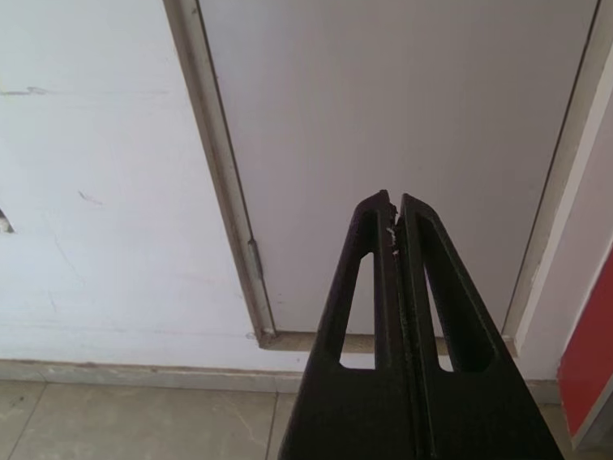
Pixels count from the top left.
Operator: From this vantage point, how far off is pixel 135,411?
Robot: 131.6 cm
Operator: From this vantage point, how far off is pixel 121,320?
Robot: 119.3 cm
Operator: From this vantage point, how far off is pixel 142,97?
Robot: 78.6 cm
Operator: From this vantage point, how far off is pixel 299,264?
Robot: 103.8 cm
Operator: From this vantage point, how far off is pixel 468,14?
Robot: 66.4 cm
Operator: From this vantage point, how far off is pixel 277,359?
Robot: 123.6 cm
